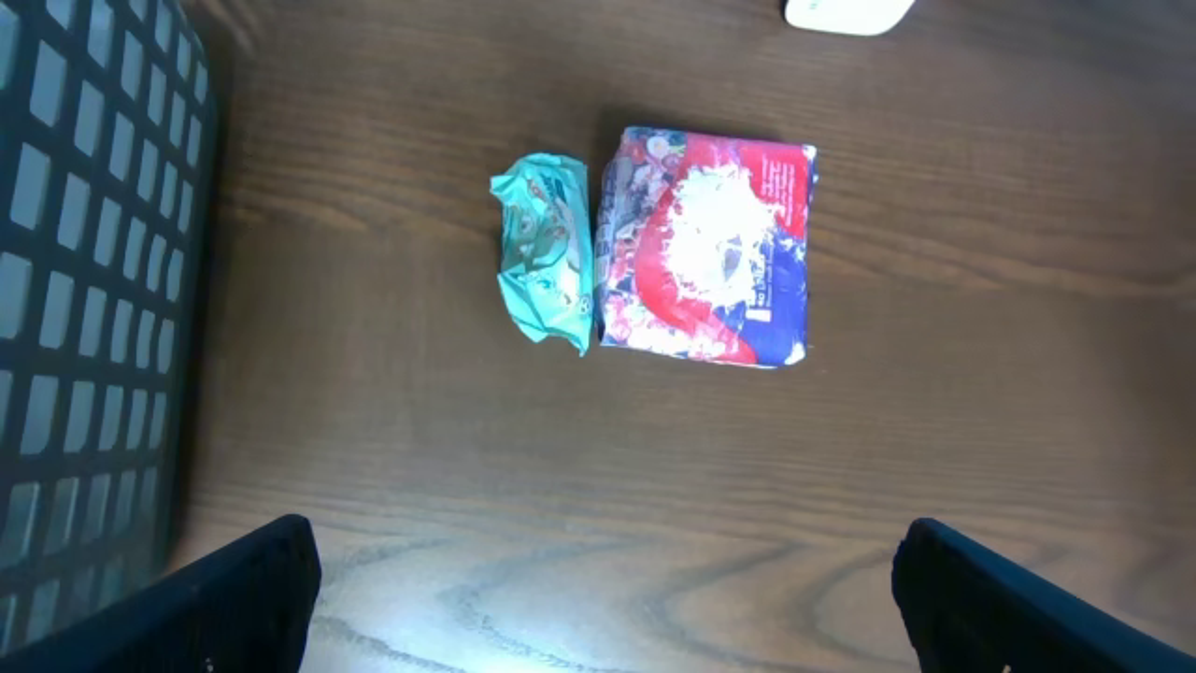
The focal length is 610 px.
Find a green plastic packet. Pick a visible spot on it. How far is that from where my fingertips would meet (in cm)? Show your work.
Where the fingertips would meet: at (596, 552), depth ~ 9.5 cm
Green plastic packet: at (546, 277), depth ~ 34.6 cm
Ahead = object depth - fingertip depth = 34.6 - 9.5 = 25.1 cm
Right of the fingertips ~ -3.1 cm
Down from the fingertips ~ -6.8 cm
Total distance = sqrt(ahead**2 + right**2 + down**2) = sqrt(25.1**2 + (-3.1)**2 + (-6.8)**2) = 26.2 cm
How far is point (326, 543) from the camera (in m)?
0.34
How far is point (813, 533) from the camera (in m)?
0.39
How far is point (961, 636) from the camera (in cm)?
8.0
